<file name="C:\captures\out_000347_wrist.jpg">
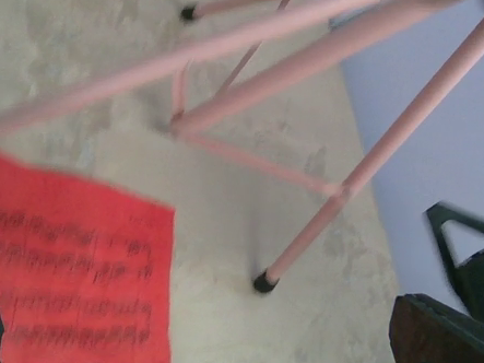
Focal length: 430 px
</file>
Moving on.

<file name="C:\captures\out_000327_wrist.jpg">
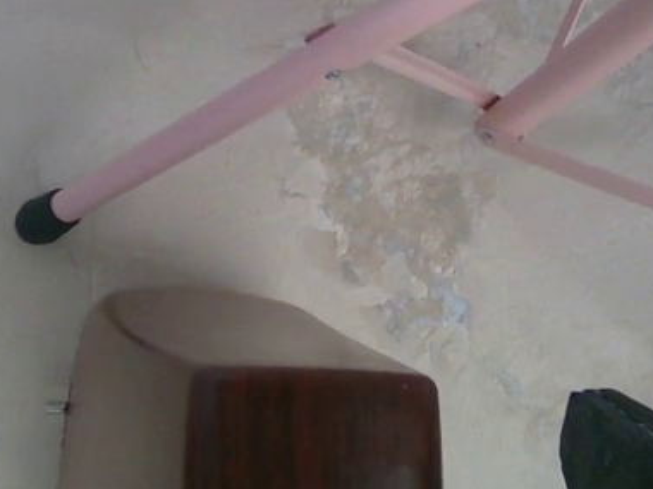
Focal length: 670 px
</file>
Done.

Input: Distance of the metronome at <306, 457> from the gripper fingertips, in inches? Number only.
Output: 0.3
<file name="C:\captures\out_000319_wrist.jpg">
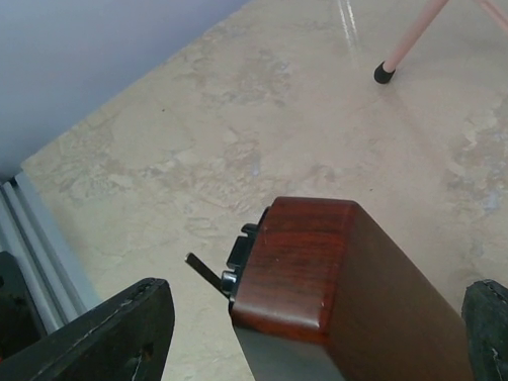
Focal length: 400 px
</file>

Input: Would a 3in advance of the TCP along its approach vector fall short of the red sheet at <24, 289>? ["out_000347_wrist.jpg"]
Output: Yes
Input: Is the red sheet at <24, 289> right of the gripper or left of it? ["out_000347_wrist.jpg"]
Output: left
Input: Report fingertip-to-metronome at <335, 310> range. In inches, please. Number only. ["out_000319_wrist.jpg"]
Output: 0.3
